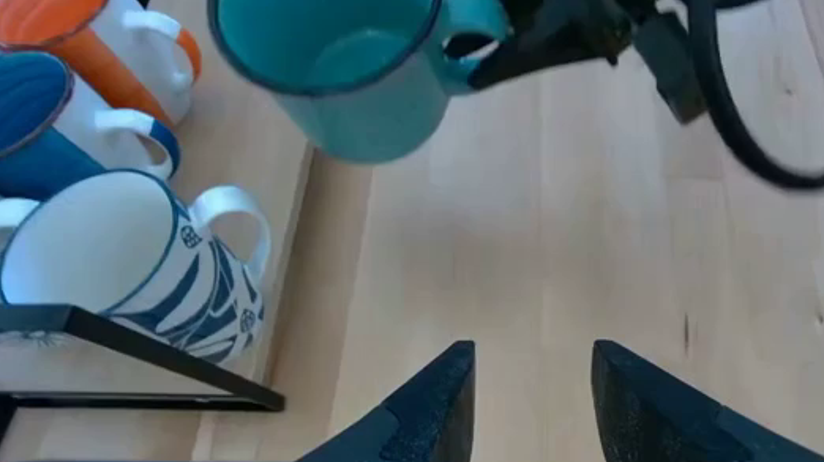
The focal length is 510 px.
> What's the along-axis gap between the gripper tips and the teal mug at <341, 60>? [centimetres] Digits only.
19.8
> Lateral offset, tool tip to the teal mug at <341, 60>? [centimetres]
left 8.7
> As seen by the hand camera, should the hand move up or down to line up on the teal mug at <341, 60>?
up
